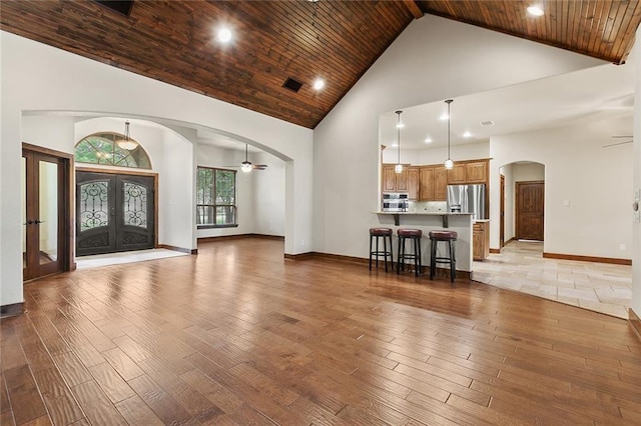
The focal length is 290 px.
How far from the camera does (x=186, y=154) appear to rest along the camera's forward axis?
25.7ft

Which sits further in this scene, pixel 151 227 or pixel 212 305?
pixel 151 227

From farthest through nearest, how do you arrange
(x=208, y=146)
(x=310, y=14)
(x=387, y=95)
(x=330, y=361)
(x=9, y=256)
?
(x=208, y=146)
(x=387, y=95)
(x=310, y=14)
(x=9, y=256)
(x=330, y=361)

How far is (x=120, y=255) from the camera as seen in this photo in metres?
7.37

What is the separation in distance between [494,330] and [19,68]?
5805 mm

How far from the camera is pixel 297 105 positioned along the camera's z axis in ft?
20.5

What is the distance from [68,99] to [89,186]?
4735mm

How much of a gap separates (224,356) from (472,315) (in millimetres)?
2677

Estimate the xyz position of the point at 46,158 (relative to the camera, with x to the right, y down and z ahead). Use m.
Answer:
(-4.61, -0.92, 4.92)

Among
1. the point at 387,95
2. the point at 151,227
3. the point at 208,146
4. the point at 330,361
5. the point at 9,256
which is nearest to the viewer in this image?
the point at 330,361

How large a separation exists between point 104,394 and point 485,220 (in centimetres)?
738

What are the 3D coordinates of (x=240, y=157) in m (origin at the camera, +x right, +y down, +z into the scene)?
(-3.17, -2.21, 11.63)

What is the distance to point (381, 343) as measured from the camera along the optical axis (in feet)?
8.62

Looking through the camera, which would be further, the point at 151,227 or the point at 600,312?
the point at 151,227

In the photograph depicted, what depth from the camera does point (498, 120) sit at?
21.1 feet

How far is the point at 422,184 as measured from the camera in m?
9.17

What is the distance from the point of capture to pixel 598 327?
3016 mm

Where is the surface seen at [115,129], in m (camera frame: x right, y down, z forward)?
(-5.33, -2.18, 7.61)

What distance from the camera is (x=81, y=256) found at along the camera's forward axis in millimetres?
7137

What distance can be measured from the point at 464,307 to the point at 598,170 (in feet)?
18.7

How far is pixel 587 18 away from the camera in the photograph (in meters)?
3.27

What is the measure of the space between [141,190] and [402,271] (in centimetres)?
740

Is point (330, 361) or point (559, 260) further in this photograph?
point (559, 260)
